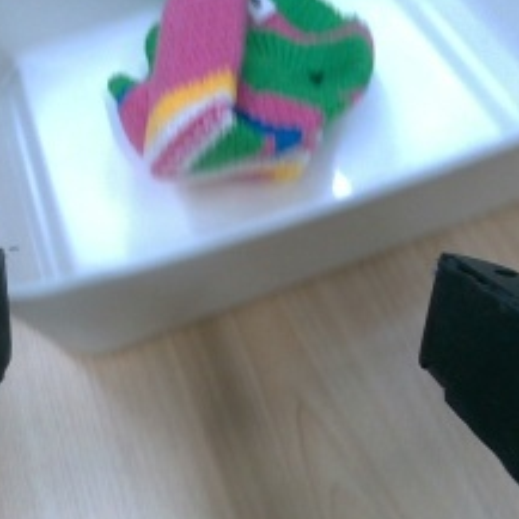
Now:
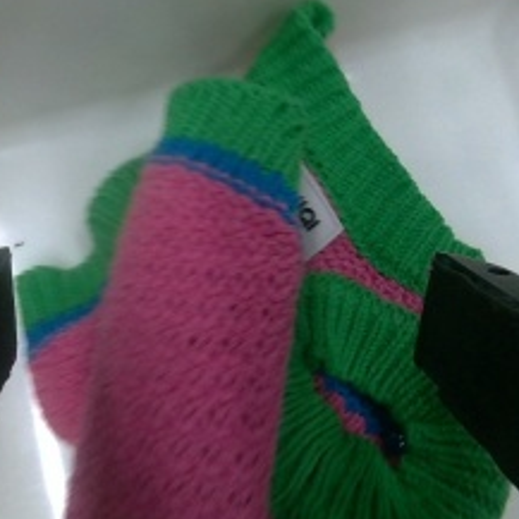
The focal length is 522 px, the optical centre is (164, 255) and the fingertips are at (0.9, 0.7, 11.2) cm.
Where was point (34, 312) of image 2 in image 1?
[119, 89]
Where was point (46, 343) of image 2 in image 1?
[128, 96]
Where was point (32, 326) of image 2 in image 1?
[118, 93]
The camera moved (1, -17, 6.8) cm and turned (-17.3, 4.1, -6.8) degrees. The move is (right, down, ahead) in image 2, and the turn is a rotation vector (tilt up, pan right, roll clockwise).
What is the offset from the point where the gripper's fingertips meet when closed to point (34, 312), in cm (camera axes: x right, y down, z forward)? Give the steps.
Same point in image 1: (119, 89)
Lens distortion: small
Without the rotation = (119, 89) rotated by (17.3, -4.1, 6.8) degrees = (104, -120)
Shift in y = -120 - 312 = -432 px
Pixels from centre = -120 - 255 = -375 px
Depth = (focal length * move down - pixels from centre * move ahead) / shift = (522 * (-17) - (-375) * 6.8) / (-432) = (-8874 - (-2550)) / (-432) = -6324 / (-432) = 14.6 cm
Right of the camera = (x - centre x) * depth / focal length = (34 - 164) * 14.6 / 522 = -3.6 cm
Down from the camera = (y - centre y) * depth / focal length = (312 - 255) * 14.6 / 522 = 1.6 cm
From the fingertips = (right, down, depth) - fingertips = (-3.6, 1.6, 14.6) - (0.9, 0.7, 11.2) = (-4.5, 0.9, 3.4) cm
Between the fingers? no
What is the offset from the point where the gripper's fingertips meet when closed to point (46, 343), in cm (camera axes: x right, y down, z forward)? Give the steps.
Same point in image 1: (128, 96)
Lens distortion: small
Without the rotation = (128, 96) rotated by (17.3, -4.1, 6.8) degrees = (114, -108)
Shift in y = -108 - 343 = -451 px
Pixels from centre = -108 - 255 = -363 px
Depth = (focal length * move down - pixels from centre * move ahead) / shift = (522 * (-17) - (-363) * 6.8) / (-451) = (-8874 - (-2468.4)) / (-451) = -6405.6 / (-451) = 14.2 cm
Right of the camera = (x - centre x) * depth / focal length = (46 - 164) * 14.2 / 522 = -3.2 cm
Down from the camera = (y - centre y) * depth / focal length = (343 - 255) * 14.2 / 522 = 2.4 cm
From the fingertips = (right, down, depth) - fingertips = (-3.2, 2.4, 14.2) - (0.9, 0.7, 11.2) = (-4.1, 1.7, 3.0) cm
Between the fingers? no
